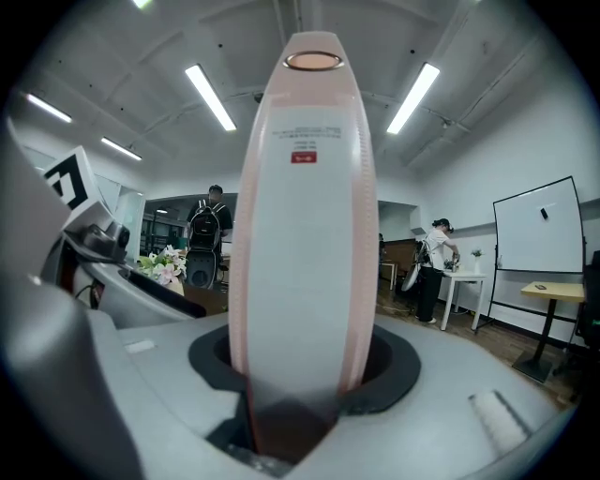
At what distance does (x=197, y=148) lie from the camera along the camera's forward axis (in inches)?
119.71

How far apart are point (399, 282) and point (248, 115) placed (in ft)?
15.599

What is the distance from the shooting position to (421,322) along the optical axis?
151.3 cm

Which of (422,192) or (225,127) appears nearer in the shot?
(225,127)

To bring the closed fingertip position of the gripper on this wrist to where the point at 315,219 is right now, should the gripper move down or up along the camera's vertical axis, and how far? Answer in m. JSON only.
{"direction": "up", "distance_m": 0.060}

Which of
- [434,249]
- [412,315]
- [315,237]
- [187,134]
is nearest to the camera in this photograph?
[315,237]

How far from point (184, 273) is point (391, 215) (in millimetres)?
4712

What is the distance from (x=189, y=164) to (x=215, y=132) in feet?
4.032

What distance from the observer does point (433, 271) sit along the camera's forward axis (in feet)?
4.921

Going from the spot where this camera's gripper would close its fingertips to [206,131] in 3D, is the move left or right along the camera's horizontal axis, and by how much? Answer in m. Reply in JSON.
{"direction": "left", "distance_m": 2.315}

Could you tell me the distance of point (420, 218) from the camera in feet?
8.384

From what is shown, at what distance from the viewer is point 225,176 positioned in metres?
2.985

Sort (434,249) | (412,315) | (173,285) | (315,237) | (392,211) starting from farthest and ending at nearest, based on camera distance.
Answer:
(392,211)
(412,315)
(434,249)
(173,285)
(315,237)

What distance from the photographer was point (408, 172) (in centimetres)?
272.0

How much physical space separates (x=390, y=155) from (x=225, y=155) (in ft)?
13.193

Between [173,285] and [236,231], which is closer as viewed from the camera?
[236,231]

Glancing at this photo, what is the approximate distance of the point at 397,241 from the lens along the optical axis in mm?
3580

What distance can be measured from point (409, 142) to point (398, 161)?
1.938 ft

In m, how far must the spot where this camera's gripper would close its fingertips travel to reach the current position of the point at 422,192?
3.862

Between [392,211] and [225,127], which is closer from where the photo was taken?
[225,127]

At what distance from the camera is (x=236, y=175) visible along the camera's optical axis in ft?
9.745

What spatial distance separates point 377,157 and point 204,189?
4.217 m

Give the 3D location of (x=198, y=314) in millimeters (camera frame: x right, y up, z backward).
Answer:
(-118, -85, -126)

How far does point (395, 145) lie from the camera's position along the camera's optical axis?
2411mm

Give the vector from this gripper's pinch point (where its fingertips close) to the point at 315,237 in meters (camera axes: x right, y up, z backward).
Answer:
(0.012, 0.053, 0.054)

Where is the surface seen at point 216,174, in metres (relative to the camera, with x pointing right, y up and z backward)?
(-2.144, 1.573, -2.998)

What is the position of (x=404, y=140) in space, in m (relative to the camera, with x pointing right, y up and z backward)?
(2.067, 2.009, -2.169)
